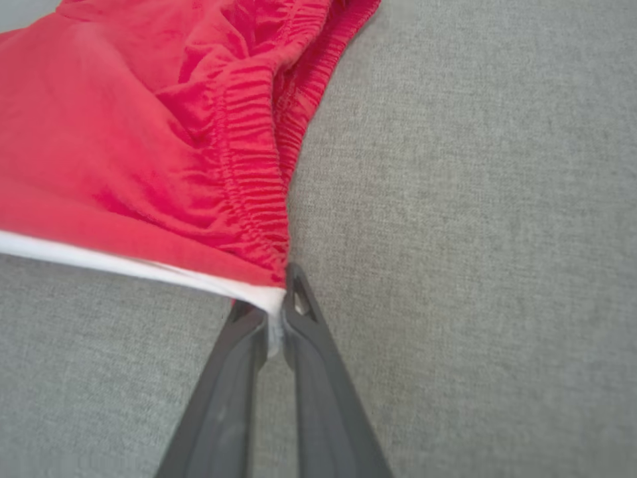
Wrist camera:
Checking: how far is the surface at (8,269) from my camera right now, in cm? 13
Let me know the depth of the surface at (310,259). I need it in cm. 12
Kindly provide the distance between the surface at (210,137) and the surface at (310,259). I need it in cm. 6
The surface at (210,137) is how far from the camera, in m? 0.12
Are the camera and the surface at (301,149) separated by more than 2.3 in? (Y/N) Y.
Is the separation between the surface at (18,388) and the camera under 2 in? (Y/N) N.
